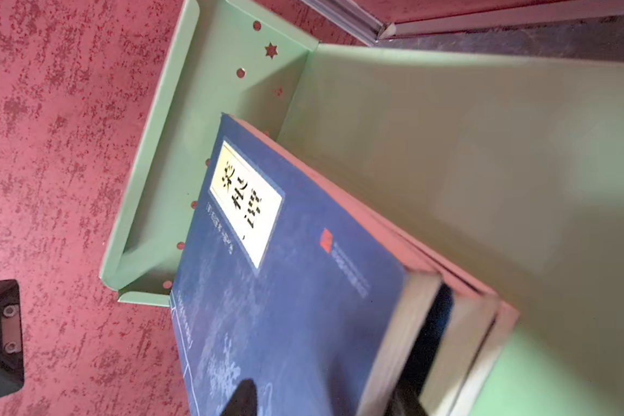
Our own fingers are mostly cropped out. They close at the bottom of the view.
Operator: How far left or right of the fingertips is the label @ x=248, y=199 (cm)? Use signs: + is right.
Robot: -3.5
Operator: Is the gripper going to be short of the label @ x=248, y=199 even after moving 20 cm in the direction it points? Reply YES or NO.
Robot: NO.
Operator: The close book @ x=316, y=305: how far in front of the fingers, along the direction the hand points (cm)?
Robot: 2.0
